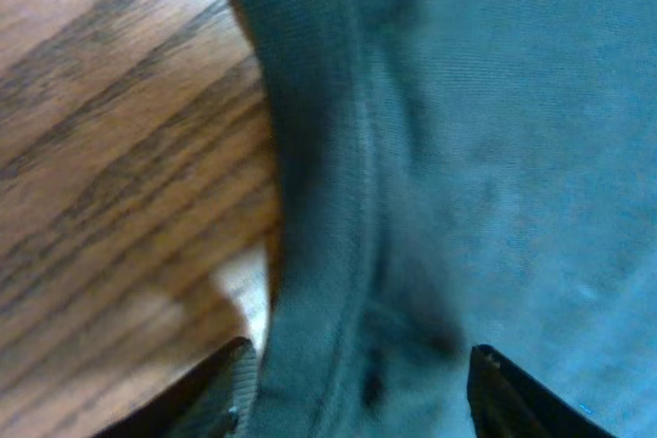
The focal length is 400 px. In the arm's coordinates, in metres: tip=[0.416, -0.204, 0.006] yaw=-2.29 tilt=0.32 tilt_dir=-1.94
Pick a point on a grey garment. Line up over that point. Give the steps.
Grey garment: pixel (514, 134)
Spot straight below the gripper: (347, 327)
Gap right in the picture ≈ 0.044 m
Gap up in the picture ≈ 0.051 m
Picture right, in the arm's axes = (cos(yaw), sin(yaw)) = (cos(-2.29), sin(-2.29)) = (-0.659, -0.752)
Picture up, in the arm's axes = (-sin(yaw), cos(yaw)) = (0.752, -0.659)
Move = gap right · picture right + gap up · picture up = 0.044 · (-0.659, -0.752) + 0.051 · (0.752, -0.659) = (0.009, -0.067) m
Target = tip + move = (0.416, -0.204) + (0.009, -0.067) = (0.425, -0.271) m
Distance to move = √(0.009² + (-0.067)²) = 0.068 m
Lined up to begin with (within 0.02 m)? 0.068 ≥ 0.02, so no
